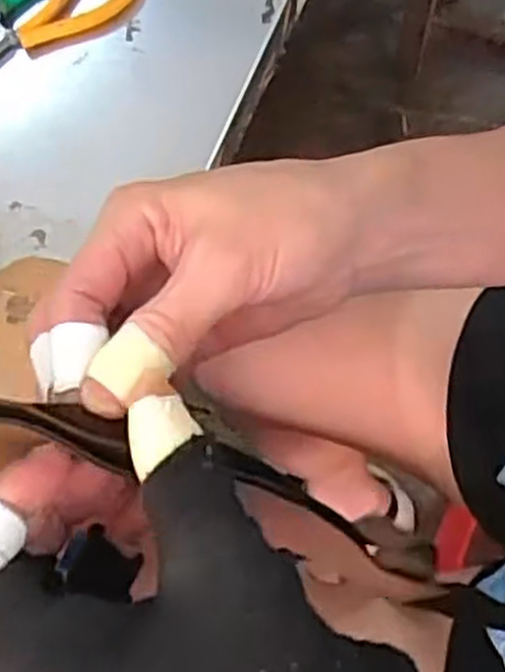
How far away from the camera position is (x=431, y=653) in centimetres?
46.7

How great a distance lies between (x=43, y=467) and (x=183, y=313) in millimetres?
55

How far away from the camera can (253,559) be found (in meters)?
0.217

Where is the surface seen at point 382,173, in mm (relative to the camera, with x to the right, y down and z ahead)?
(46, -58, 280)

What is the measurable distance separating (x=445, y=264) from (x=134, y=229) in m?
0.122

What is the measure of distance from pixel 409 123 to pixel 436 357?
0.848m

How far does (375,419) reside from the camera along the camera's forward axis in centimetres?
56.9

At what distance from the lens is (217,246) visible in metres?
0.246

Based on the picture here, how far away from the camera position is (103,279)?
25.0 cm

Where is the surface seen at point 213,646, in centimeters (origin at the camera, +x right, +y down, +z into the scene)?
(-0.9, 6.9, 21.0)

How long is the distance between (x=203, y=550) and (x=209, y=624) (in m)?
0.016

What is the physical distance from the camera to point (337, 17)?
4.499ft

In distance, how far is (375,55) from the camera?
4.485 ft

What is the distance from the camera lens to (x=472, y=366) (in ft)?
1.842

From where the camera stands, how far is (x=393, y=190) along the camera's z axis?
0.901 feet

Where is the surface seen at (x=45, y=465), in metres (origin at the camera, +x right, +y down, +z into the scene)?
(-0.055, 0.032, 0.229)

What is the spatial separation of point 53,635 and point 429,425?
37.4 cm
